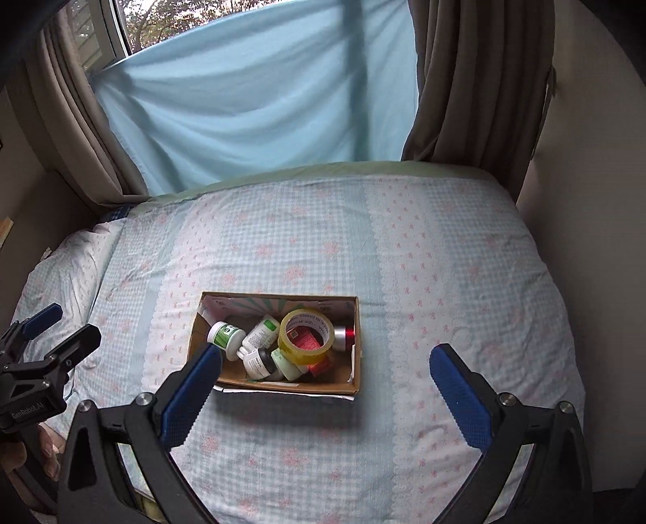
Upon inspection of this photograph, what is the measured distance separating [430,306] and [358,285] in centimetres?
16.2

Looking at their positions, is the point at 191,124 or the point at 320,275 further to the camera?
the point at 191,124

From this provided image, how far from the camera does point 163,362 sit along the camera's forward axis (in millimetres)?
488

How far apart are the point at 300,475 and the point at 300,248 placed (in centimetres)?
50.6

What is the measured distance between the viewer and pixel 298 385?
39.5 cm

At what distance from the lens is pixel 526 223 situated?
2.295 ft

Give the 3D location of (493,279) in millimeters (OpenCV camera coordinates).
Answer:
(407, 12, 485)

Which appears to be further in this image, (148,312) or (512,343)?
(148,312)

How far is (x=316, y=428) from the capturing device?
39.3 cm

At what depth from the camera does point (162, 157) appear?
0.891m

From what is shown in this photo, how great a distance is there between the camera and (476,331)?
43.8 cm

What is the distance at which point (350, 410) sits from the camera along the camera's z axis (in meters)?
0.405

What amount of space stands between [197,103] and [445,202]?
37.67 inches

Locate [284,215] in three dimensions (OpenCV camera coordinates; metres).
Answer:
(-0.103, -0.165, 0.662)

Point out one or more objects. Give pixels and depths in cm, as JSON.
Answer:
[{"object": "yellow tape roll", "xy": [307, 333], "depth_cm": 45.5}, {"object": "green label", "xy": [226, 337], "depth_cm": 44.0}, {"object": "pale green jar", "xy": [288, 366], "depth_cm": 40.9}, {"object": "red-and-silver can", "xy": [345, 335], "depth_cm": 43.3}, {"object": "white bottle", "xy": [263, 331], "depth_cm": 46.6}, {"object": "open cardboard box", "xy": [291, 389], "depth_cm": 35.1}]

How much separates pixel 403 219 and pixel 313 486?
0.642 meters

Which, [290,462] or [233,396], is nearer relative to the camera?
[290,462]

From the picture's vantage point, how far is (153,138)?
0.795 meters
